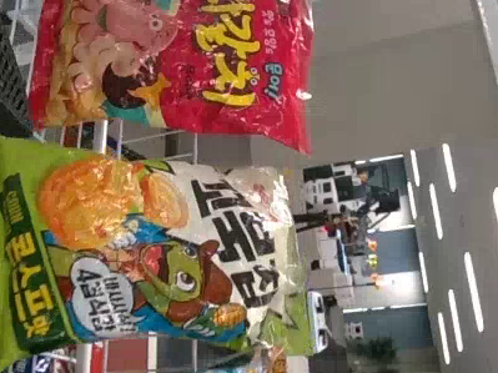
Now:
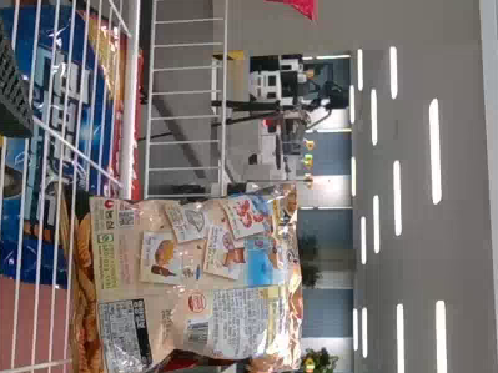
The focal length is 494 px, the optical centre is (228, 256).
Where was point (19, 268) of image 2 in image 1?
out of view
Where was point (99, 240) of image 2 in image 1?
out of view
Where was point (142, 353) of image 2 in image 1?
out of view
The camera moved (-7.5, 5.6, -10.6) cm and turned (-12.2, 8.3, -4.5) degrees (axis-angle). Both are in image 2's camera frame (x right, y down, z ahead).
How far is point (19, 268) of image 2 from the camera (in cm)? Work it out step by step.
In image 1: out of view, so can't triangulate
Depth by eye ≈ 42.3 cm
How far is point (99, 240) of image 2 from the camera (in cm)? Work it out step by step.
In image 1: out of view, so can't triangulate
Depth by eye ≈ 37.7 cm
